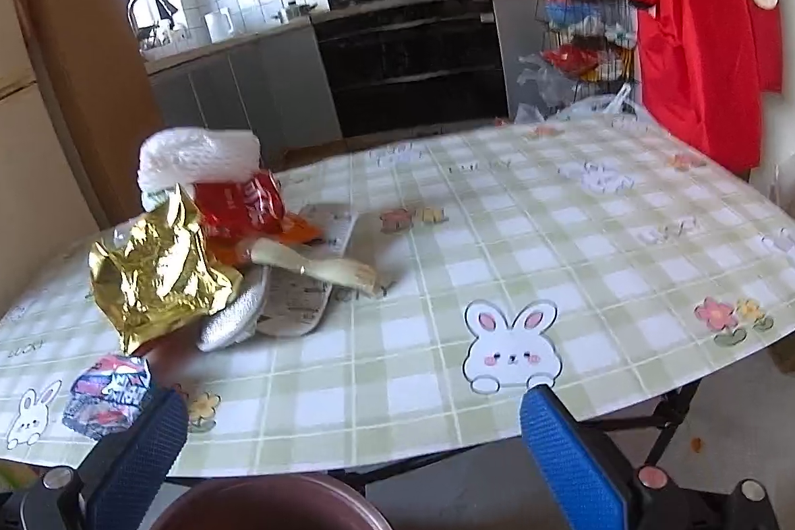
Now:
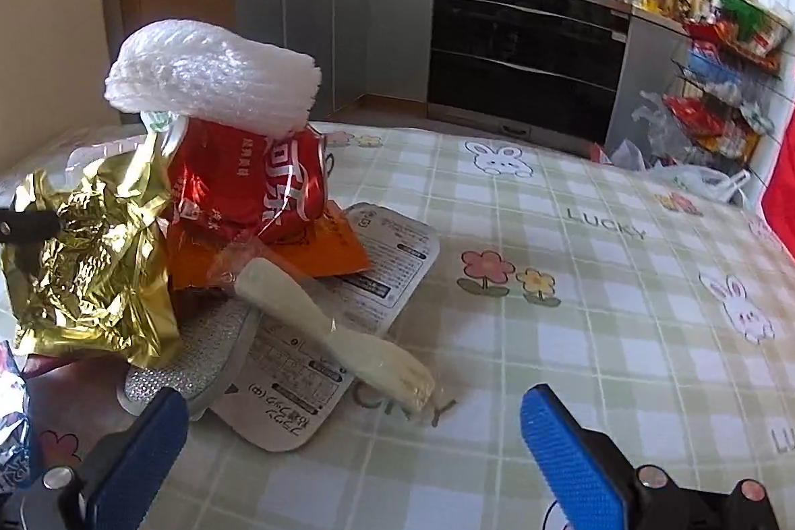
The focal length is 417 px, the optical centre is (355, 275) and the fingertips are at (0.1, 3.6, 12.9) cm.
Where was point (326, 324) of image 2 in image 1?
[308, 262]
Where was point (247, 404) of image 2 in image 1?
[276, 322]
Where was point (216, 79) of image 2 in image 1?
[205, 156]
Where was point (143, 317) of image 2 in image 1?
[213, 277]
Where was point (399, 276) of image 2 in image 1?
[340, 232]
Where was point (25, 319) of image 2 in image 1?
[126, 331]
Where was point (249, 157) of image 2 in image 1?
[231, 199]
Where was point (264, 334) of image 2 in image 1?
[275, 283]
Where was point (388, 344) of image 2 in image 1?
[344, 260]
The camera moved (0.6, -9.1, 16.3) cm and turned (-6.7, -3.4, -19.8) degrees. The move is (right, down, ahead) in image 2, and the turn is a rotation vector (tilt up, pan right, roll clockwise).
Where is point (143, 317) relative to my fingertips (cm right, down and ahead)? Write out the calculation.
Same point in image 1: (213, 277)
Lens distortion: significant, but it mostly cancels in the depth
With the camera's turn undone = (213, 277) rotated by (6.7, 3.4, 19.8) degrees = (254, 185)
Parallax in y = 185 − 317 = -132 px
Pixels from centre = 185 − 275 = -90 px
Depth = (focal length × move down − pixels from centre × move ahead) / parallax = (417 × (-9.1) − (-90) × 16.3) / (-132) = (-3794.7 − (-1467)) / (-132) = -2327.7 / (-132) = 17.6 cm
Right of the camera ≈ -9.9 cm
Down from the camera ≈ 1.9 cm
From the fingertips = (right, down, depth) − fingertips = (-9.9, 1.9, 17.6) − (0.1, 3.6, 12.9) = (-10.0, -1.7, 4.7) cm
Between the fingers? no
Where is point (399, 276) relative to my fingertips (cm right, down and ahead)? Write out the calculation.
Same point in image 1: (340, 232)
Lens distortion: small
With the camera's turn undone = (340, 232) rotated by (6.7, 3.4, 19.8) degrees = (388, 184)
Parallax in y = 184 − 276 = -92 px
Pixels from centre = 184 − 275 = -91 px
Depth = (focal length × move down − pixels from centre × move ahead) / parallax = (417 × (-9.1) − (-91) × 16.3) / (-92) = (-3794.7 − (-1483.3)) / (-92) = -2311.4 / (-92) = 25.1 cm
Right of the camera = (x − centre x) × depth / focal length = (399 − 355) × 25.1 / 417 = 2.6 cm
Down from the camera = (y − centre y) × depth / focal length = (276 − 275) × 25.1 / 417 = 0.1 cm
From the fingertips = (right, down, depth) − fingertips = (2.6, 0.1, 25.1) − (0.1, 3.6, 12.9) = (2.5, -3.5, 12.2) cm
Between the fingers? no
